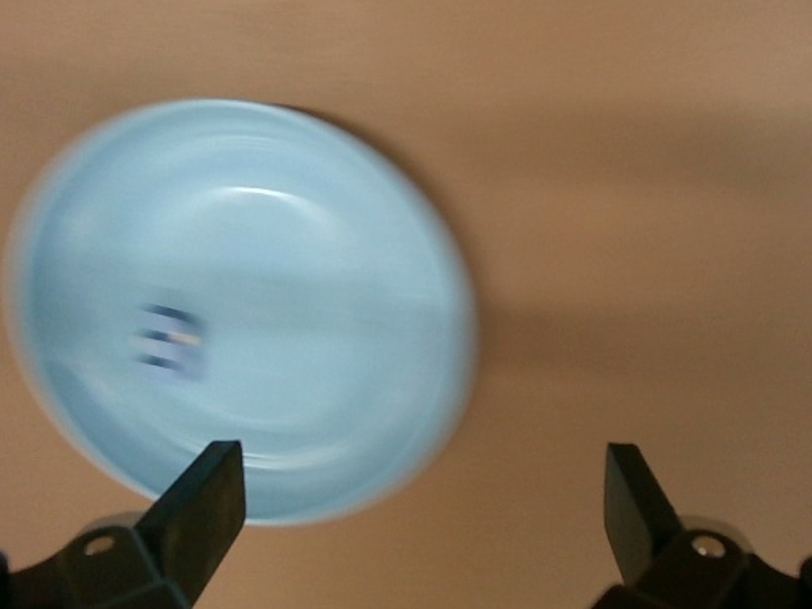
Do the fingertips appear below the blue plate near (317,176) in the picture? Yes.
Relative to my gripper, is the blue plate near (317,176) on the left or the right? Left, as far as I can tell.
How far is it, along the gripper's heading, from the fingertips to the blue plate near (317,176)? It's 11.2 centimeters.
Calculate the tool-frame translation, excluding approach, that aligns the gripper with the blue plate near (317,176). The gripper should go 5.3 centimeters left and 8.3 centimeters up.
